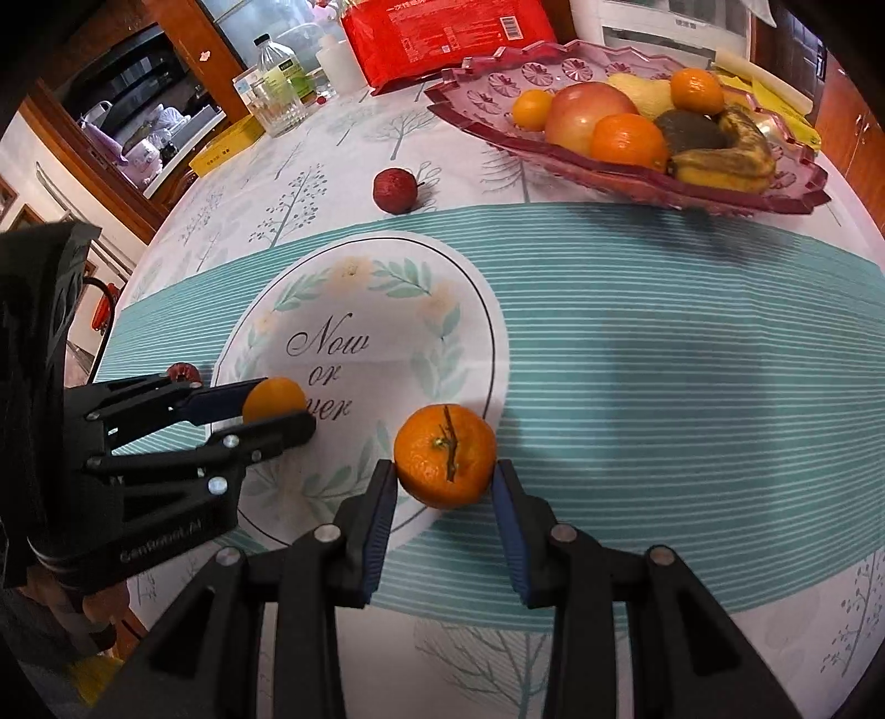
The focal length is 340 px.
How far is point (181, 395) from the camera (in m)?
0.14
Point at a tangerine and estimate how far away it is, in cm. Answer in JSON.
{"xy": [443, 448], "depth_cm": 11.1}
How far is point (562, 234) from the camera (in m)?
0.17
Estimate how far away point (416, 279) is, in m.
0.19
